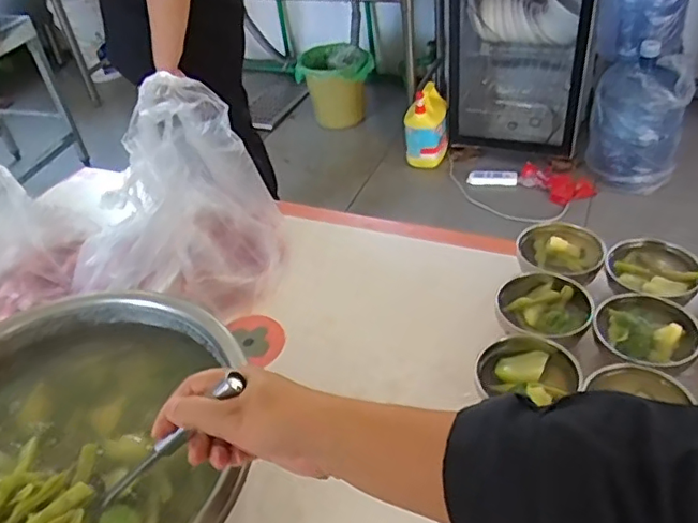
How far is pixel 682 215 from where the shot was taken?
2018 mm

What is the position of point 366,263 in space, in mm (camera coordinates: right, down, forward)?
(25, 2, 892)

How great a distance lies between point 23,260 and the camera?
76.0cm

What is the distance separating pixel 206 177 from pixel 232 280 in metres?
0.136

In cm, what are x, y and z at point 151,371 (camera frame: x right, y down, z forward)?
(-21.4, 11.9, 67.5)

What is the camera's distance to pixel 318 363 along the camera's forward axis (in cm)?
76.0

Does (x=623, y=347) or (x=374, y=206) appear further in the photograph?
(x=374, y=206)

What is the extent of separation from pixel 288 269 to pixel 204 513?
0.419 m

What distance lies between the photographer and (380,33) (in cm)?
239.4

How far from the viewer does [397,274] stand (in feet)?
2.884

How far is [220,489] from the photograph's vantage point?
493 mm

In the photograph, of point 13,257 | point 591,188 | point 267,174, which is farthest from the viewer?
point 591,188

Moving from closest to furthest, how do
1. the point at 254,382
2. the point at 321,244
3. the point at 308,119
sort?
the point at 254,382 → the point at 321,244 → the point at 308,119

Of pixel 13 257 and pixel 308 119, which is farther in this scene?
pixel 308 119

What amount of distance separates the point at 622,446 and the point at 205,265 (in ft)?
1.929

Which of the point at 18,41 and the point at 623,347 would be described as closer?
the point at 623,347

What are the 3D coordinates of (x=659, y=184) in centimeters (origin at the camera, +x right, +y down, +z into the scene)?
(98.9, -24.4, 197.6)

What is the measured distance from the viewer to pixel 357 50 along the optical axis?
233.7 cm

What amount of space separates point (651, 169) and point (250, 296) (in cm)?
158.3

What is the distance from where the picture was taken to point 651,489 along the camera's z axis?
1.061ft

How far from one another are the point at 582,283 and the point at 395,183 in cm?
173.5

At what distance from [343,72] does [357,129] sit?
253mm

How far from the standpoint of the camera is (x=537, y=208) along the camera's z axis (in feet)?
6.652
